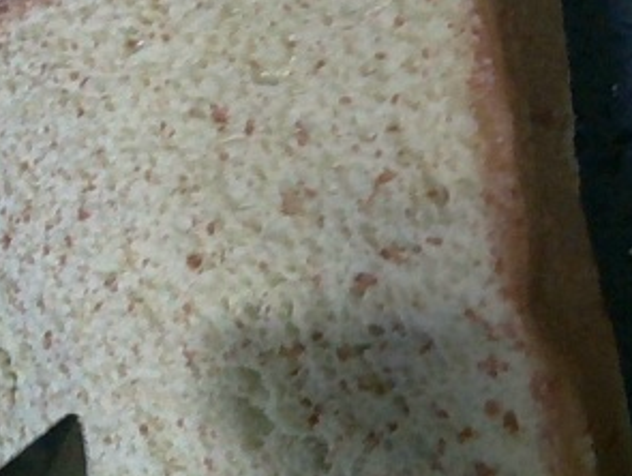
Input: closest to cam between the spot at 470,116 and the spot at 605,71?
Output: spot at 470,116
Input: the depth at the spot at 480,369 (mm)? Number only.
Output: 88
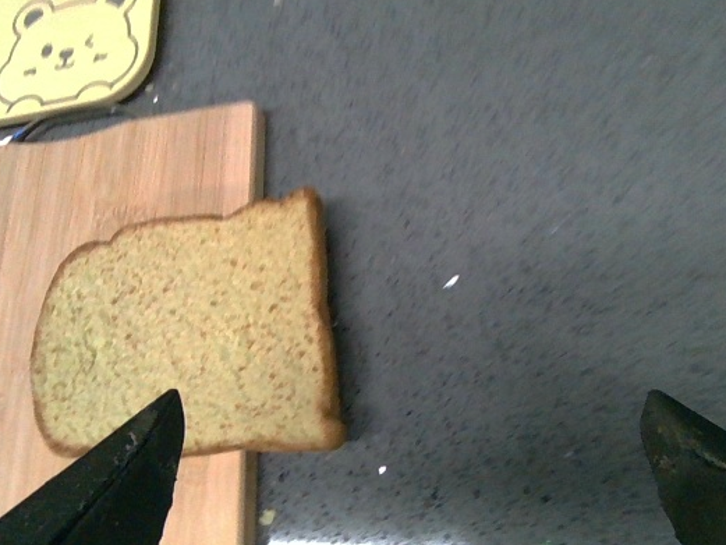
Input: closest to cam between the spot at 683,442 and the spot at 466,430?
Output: spot at 683,442
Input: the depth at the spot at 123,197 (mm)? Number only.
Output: 300
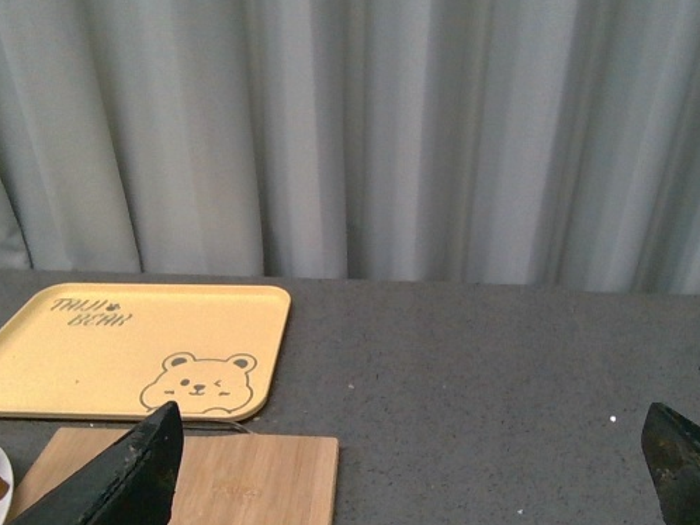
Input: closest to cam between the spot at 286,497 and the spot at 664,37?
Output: spot at 286,497
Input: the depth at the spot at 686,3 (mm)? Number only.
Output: 560
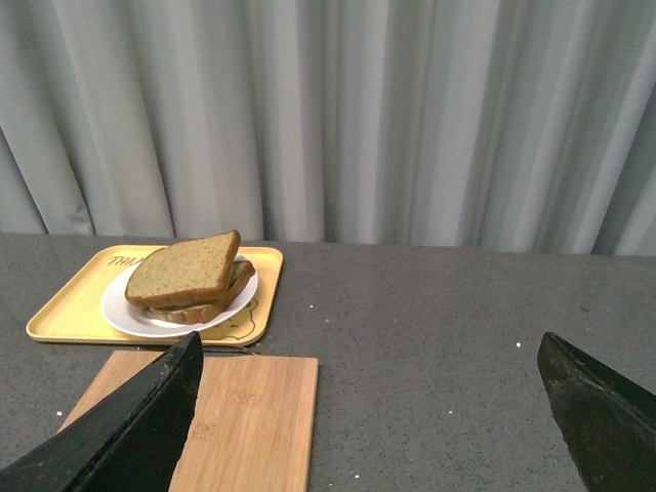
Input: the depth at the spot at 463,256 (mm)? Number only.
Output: 692
